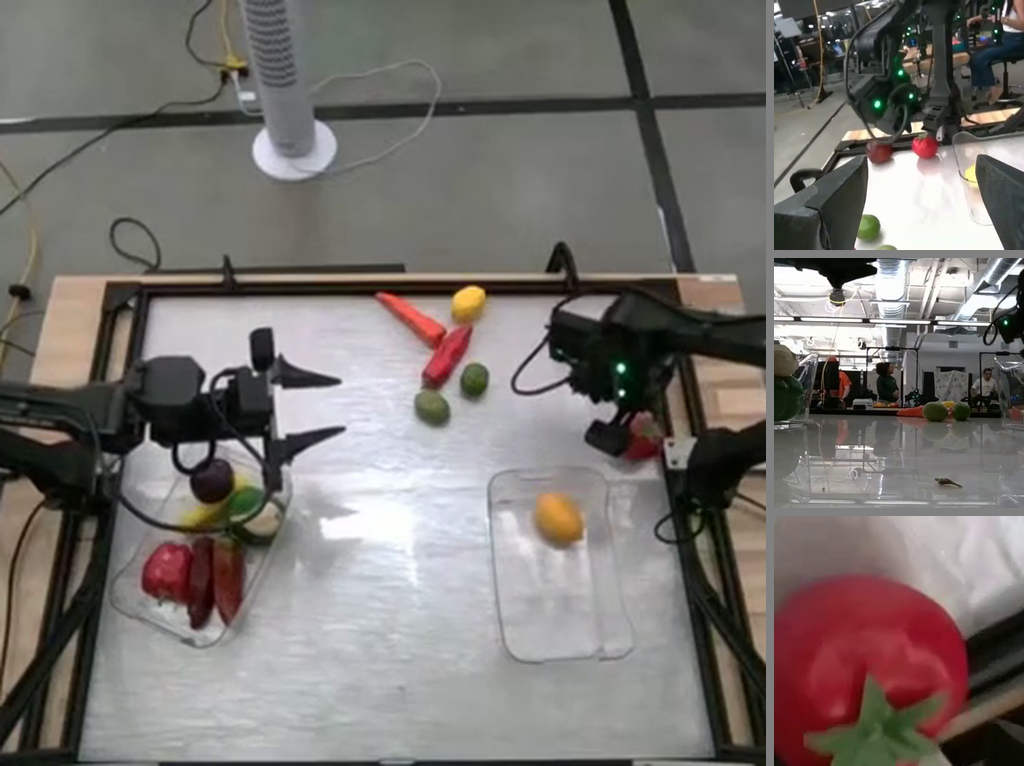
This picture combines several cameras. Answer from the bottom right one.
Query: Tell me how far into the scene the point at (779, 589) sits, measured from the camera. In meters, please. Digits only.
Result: 0.177
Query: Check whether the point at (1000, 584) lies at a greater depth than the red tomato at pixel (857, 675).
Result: Yes
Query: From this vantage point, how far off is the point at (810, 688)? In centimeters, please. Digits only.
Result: 13.1
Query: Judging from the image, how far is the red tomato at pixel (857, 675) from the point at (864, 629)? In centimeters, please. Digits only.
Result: 1.3
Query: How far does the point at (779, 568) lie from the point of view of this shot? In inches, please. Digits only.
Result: 6.8
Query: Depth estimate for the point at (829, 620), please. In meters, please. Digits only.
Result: 0.135
